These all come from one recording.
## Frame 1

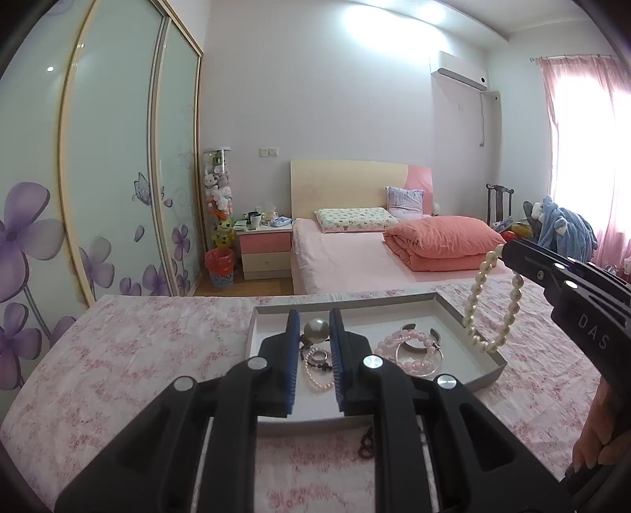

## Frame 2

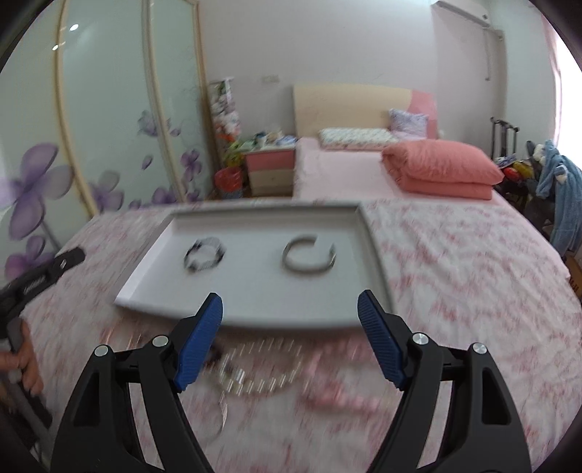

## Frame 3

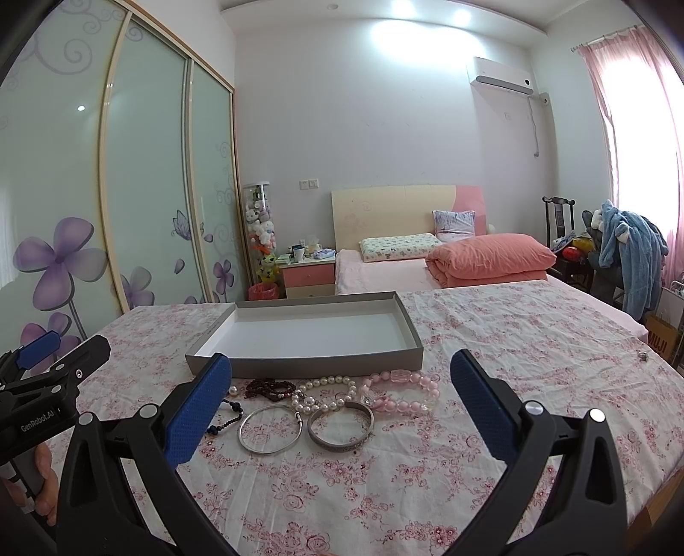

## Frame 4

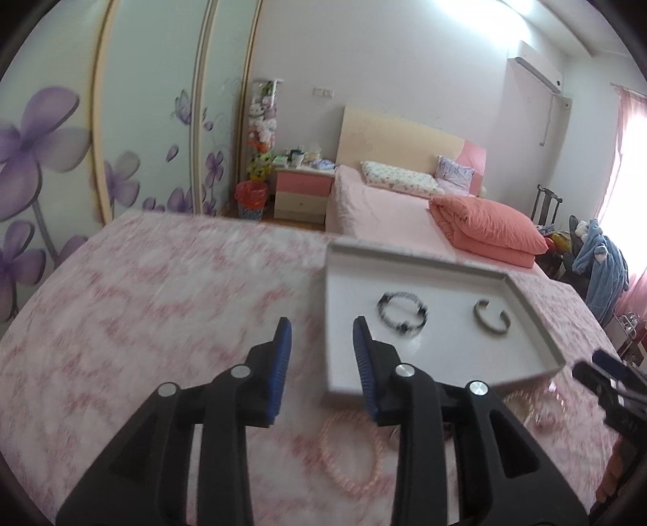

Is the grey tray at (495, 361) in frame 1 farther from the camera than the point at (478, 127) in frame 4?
no
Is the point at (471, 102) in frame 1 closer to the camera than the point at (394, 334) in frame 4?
no
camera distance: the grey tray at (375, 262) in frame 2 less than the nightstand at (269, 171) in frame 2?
yes
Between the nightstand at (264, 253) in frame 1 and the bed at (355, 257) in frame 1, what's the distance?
0.9 metres
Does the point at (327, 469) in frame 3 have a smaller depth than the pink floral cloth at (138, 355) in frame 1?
yes
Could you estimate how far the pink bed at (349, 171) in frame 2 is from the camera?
1.3 metres
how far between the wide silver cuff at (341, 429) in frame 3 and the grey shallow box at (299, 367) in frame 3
0.1 metres
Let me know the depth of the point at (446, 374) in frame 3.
0.3 metres
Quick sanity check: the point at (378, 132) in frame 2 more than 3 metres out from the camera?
no
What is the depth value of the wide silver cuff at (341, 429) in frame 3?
0.2 metres
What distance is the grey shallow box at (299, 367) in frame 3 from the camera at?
0.3 metres
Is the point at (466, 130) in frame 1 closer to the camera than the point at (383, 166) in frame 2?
no
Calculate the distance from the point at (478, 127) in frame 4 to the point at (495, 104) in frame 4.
0.4 metres
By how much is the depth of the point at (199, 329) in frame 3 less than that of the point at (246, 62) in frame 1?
1.2 metres
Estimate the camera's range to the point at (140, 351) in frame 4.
0.2 metres
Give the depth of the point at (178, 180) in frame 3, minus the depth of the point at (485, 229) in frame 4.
0.3 metres
